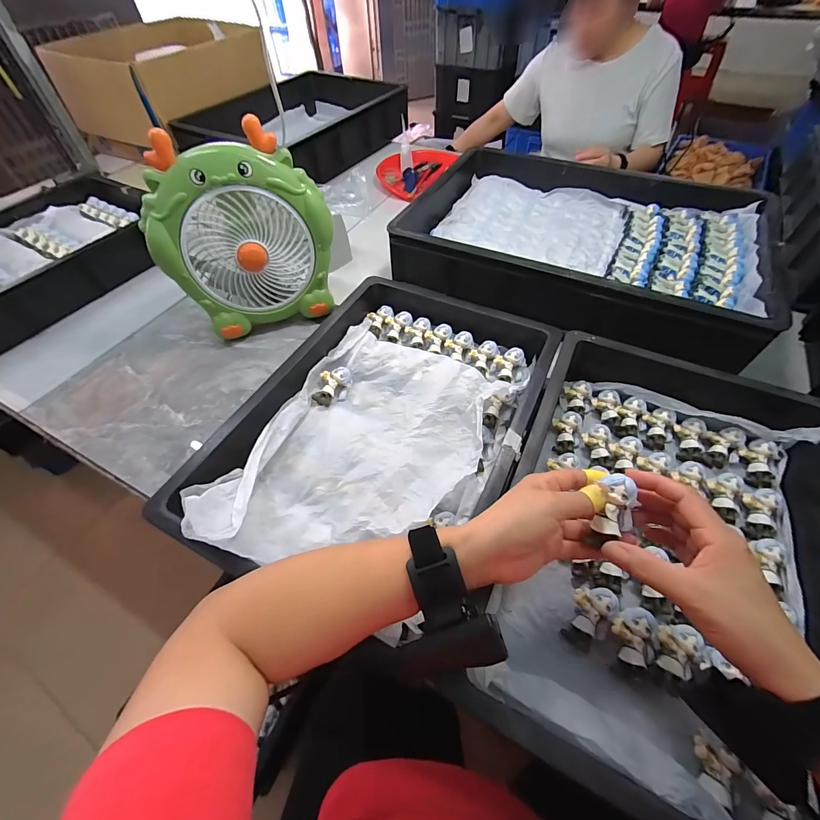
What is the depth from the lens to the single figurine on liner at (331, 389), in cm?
51.2
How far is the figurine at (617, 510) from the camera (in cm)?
29.8
